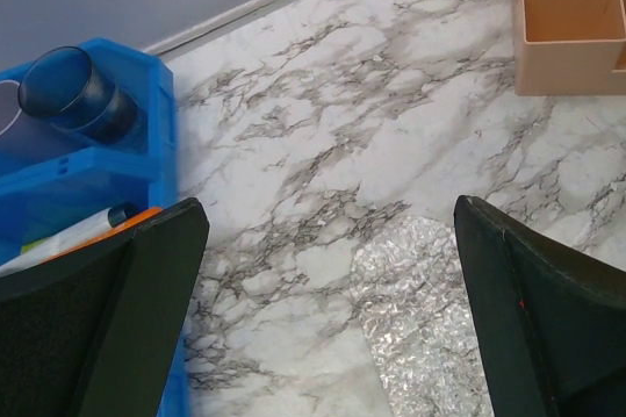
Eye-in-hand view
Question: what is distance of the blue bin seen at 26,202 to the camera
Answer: 17.7 inches

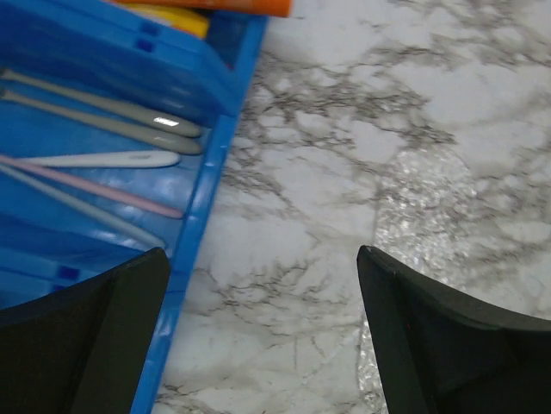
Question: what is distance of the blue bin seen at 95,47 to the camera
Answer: 8.2 inches

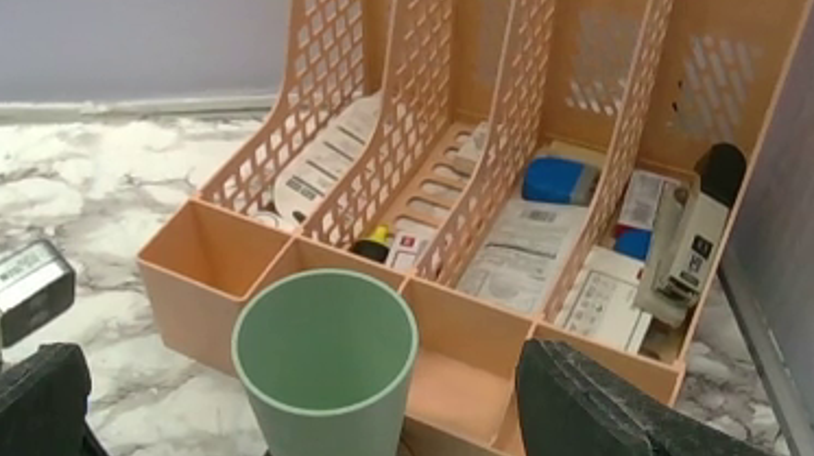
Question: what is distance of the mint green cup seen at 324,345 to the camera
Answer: 18.1 inches

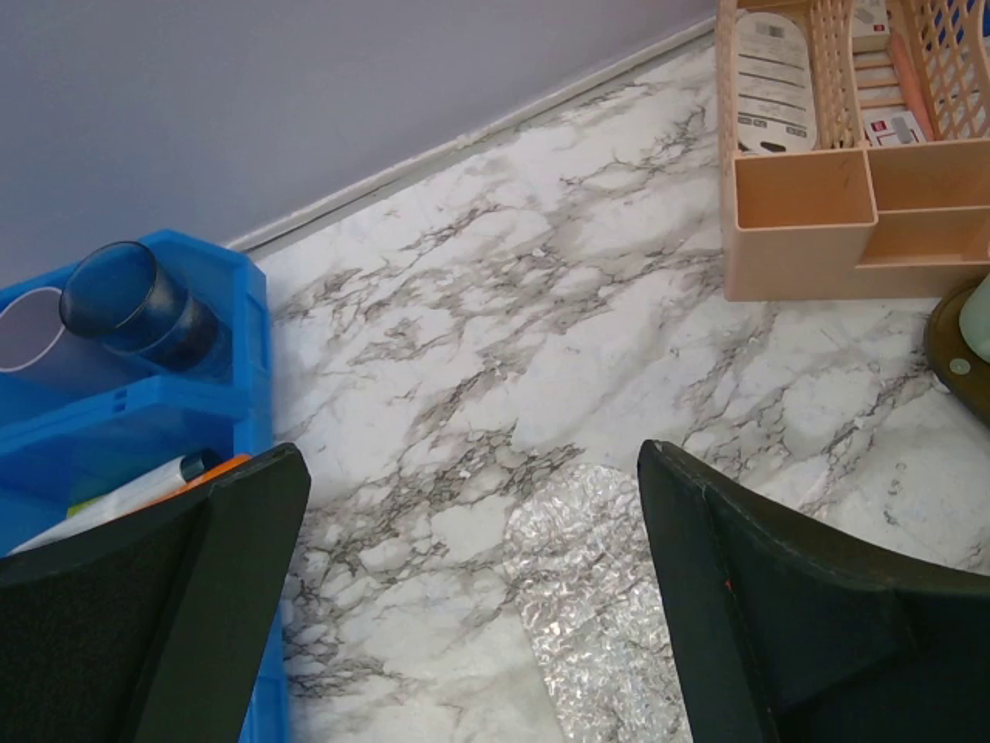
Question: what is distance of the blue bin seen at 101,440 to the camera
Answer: 17.5 inches

